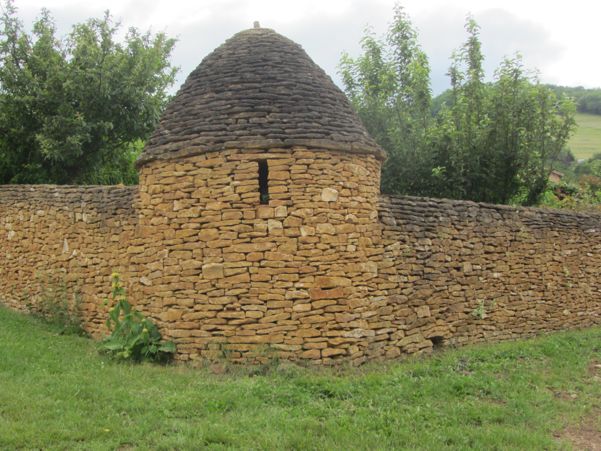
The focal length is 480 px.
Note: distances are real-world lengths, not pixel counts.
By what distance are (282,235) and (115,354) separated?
3.06m

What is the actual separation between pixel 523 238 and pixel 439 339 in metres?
3.22

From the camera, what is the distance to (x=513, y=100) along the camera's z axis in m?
11.8

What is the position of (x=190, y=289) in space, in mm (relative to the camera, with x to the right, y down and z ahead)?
(-1561, 910, 6656)

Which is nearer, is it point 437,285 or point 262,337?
point 262,337

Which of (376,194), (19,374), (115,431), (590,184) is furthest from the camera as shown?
(590,184)

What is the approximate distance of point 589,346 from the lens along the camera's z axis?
895cm

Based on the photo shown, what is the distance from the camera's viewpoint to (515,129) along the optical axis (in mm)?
11874

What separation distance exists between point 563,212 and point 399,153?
12.7 feet

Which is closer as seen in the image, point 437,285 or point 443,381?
point 443,381

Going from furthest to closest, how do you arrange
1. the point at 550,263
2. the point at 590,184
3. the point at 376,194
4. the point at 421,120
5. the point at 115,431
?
the point at 590,184 > the point at 421,120 > the point at 550,263 > the point at 376,194 > the point at 115,431

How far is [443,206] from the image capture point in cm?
843

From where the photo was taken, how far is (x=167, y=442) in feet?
14.1

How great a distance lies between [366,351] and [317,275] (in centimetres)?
134

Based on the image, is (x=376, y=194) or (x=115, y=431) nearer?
(x=115, y=431)

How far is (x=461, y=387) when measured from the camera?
237 inches

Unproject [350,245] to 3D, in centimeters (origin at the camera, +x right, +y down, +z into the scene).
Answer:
(71, 29, 688)

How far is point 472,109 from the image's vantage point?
12567 millimetres

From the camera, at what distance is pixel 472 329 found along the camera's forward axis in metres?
8.76

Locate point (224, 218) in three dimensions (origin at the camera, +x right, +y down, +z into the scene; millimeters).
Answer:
(-1061, -91, 6588)

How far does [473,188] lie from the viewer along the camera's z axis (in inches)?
472

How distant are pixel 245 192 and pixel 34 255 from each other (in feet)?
18.0

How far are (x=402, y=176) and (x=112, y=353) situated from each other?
796 centimetres
